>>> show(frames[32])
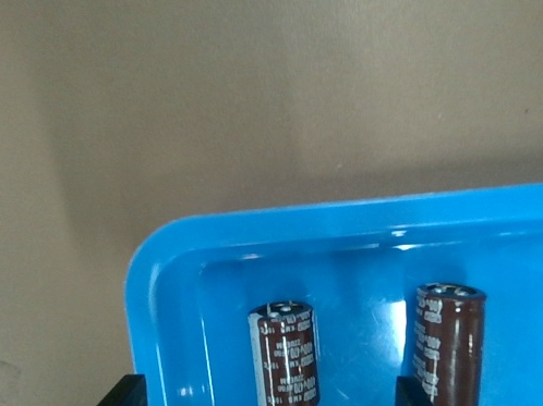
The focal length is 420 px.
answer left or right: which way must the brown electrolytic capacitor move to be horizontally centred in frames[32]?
left

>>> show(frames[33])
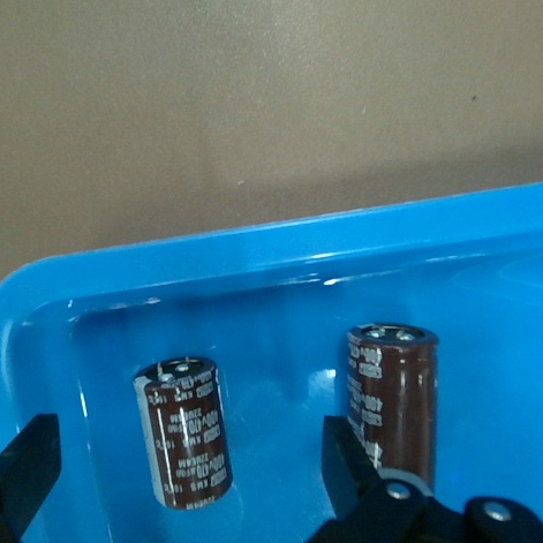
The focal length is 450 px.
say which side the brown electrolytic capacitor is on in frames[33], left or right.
left

